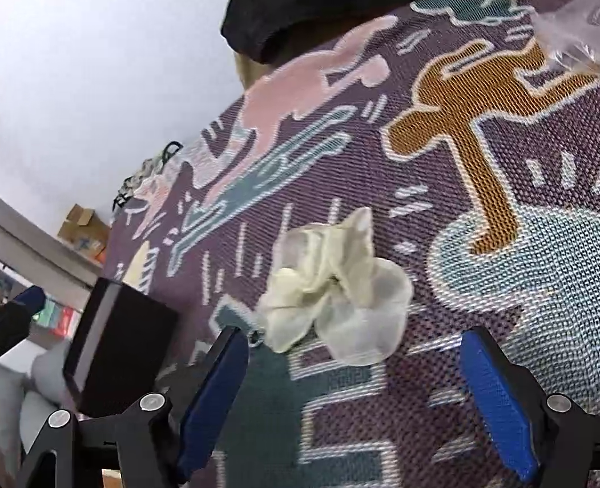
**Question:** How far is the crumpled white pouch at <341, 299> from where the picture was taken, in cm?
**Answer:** Around 17.3 cm

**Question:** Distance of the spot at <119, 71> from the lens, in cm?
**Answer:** Around 151.5 cm

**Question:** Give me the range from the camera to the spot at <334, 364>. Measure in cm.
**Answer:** Around 16.5 cm

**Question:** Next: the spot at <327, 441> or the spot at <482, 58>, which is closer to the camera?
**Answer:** The spot at <327, 441>

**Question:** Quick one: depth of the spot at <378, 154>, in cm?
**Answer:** Around 22.7 cm

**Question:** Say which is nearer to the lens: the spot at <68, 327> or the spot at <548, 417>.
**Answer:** The spot at <548, 417>

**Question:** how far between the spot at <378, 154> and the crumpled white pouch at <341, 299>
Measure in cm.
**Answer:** Around 10.8 cm

